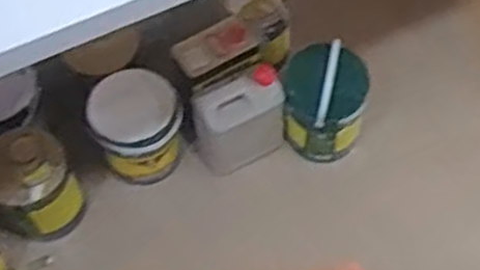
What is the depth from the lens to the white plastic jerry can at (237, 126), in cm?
161.9
